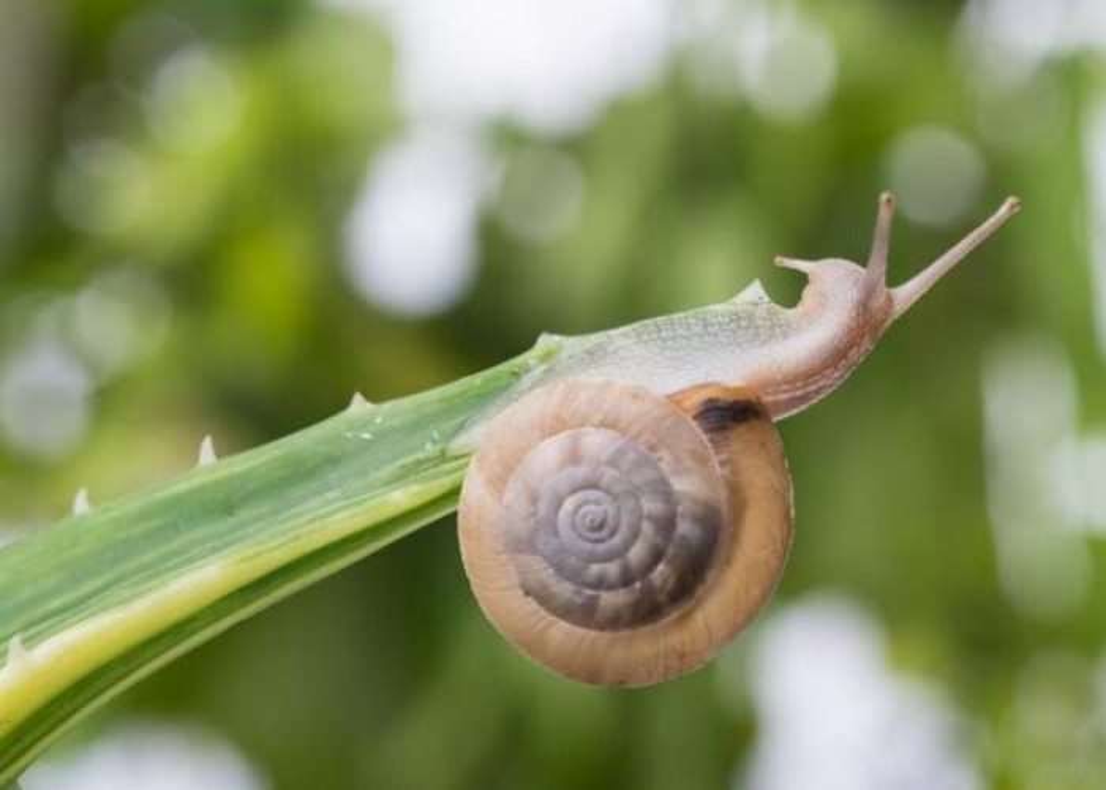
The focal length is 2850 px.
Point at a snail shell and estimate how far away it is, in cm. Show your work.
Pixel: (624, 526)
Opposite edges: (466, 568), (789, 485)
Apparent span = sqrt((789 - 466)^2 + (568 - 485)^2) = 333 px
Physical span: about 2.4 cm
Distance = focal length * physical span / apparent span = 2850 * 2.4 / 333 = 20.5 cm
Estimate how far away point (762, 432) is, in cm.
21.4
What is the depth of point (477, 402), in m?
0.202
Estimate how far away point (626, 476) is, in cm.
20.9
